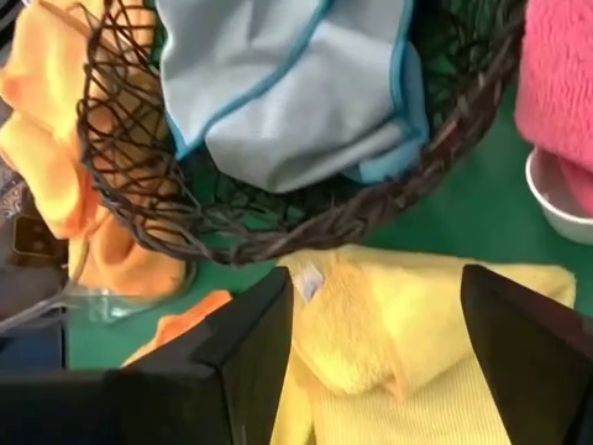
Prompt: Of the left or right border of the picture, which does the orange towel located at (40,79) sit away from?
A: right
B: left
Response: A

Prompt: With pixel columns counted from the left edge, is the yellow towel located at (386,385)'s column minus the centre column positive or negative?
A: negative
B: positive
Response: B

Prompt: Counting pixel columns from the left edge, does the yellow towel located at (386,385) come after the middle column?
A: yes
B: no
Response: A

